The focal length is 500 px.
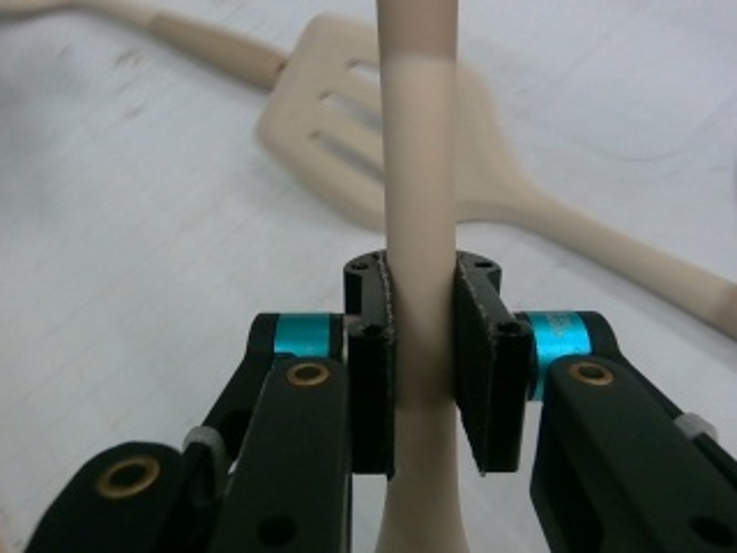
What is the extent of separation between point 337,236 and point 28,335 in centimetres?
14.2

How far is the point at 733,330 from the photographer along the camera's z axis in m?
0.170

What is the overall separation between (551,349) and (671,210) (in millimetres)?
153

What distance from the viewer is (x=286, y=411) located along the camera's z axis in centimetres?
6.2

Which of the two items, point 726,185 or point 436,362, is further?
point 726,185

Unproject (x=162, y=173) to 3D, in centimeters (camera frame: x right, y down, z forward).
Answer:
(-10.5, -5.2, 25.3)

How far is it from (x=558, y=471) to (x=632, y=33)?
0.258m

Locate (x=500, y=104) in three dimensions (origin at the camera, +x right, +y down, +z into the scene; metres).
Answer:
(0.063, -0.082, 0.240)

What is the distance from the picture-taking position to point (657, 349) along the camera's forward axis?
0.562 ft

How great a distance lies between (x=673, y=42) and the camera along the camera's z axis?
0.795 feet

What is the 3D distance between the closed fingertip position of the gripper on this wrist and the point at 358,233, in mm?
107

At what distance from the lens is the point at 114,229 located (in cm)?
23.9

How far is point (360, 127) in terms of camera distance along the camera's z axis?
21.0 centimetres

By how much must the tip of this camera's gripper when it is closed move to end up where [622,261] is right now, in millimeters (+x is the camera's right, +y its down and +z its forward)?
(88, -14, 77)

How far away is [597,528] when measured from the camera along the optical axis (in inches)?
2.31

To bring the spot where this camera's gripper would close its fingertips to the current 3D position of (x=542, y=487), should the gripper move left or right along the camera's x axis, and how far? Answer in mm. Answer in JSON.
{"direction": "right", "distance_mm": 17}

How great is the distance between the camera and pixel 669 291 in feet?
0.593

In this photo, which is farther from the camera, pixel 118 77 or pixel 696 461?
pixel 118 77

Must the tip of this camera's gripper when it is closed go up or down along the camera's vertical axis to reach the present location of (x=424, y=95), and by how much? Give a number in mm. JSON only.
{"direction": "up", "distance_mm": 40}

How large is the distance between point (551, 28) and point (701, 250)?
0.144 metres

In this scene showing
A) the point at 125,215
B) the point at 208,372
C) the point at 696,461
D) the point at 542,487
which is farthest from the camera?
the point at 125,215

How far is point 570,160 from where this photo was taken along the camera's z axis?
0.711 ft

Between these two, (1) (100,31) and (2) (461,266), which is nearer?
(2) (461,266)

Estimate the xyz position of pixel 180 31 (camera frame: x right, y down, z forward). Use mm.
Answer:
(-109, -143, 288)

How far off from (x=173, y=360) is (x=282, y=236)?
2.70 inches

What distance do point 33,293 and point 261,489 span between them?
0.228 meters

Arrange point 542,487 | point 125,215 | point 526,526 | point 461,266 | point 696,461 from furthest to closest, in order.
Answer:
point 125,215
point 526,526
point 461,266
point 542,487
point 696,461
